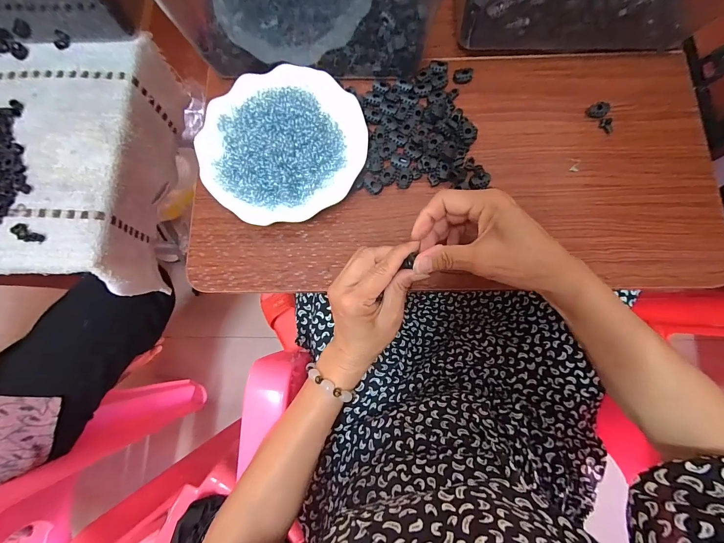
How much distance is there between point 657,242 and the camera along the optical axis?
12.91 inches

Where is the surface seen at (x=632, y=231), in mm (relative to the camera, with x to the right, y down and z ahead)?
(287, -42, 332)

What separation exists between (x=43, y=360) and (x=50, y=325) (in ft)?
0.179

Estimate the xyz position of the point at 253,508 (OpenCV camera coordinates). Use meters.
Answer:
(-0.098, 0.215, 0.283)

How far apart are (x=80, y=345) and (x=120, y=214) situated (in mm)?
204

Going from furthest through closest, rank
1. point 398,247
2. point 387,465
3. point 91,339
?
point 91,339, point 387,465, point 398,247

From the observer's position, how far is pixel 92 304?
46.3cm

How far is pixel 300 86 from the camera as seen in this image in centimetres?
36.4

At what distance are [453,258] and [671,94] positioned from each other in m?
0.353

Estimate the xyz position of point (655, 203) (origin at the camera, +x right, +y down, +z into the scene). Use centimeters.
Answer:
(32.0, -7.4, 34.0)

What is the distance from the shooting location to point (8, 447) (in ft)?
1.319

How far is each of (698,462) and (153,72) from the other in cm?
75.8

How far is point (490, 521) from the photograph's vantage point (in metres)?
0.210

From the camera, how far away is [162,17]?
472 mm

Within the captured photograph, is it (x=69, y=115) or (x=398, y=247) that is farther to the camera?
(x=69, y=115)

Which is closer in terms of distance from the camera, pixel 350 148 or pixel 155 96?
pixel 350 148

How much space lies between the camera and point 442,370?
45.3 centimetres

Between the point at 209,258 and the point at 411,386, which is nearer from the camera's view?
the point at 209,258

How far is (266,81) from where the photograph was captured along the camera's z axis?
14.22 inches

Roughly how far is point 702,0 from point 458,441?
1.997 feet

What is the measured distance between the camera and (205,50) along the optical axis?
13.85 inches

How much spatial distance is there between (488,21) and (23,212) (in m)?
0.592

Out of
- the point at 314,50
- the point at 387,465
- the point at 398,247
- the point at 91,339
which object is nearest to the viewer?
the point at 398,247
